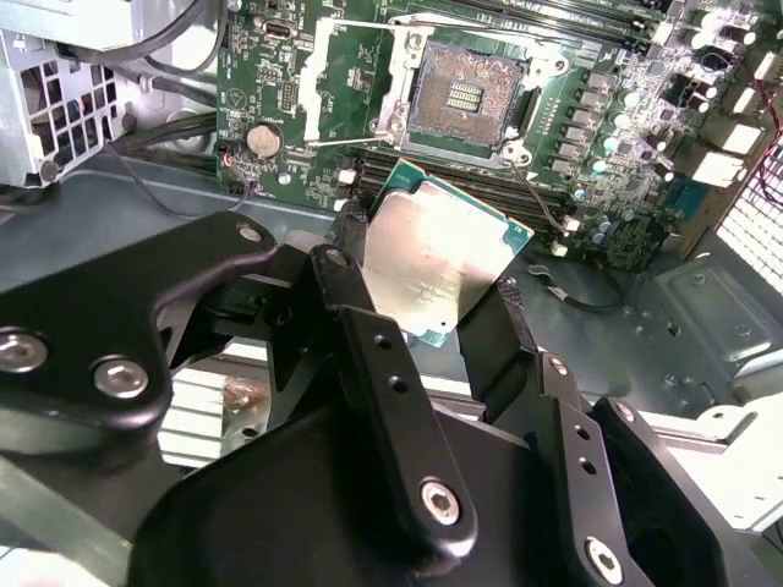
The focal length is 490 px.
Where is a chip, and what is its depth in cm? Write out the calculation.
Pixel: (466, 94)
Edge pixels: (417, 84), (511, 106)
Size in pixels = √((511 − 417)² + (106 − 84)²) = 97 px
Physical size ≈ 5.7 cm
Distance = focal length × physical size ÷ size in pixels = 490 × 5.7 ÷ 97 = 28.8 cm
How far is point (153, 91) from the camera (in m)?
0.303
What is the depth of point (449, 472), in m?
0.068
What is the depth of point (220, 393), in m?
0.456
